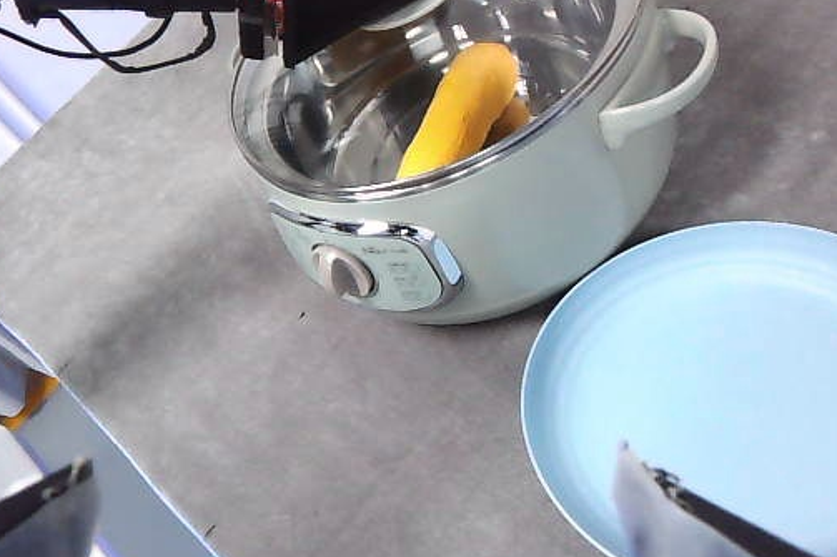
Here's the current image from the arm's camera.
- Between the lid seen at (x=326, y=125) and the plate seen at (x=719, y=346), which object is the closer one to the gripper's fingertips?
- The plate
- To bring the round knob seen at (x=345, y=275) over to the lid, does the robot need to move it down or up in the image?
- Up
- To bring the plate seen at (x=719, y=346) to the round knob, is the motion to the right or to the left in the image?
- Left
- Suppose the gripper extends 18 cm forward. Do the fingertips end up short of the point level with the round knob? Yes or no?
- Yes
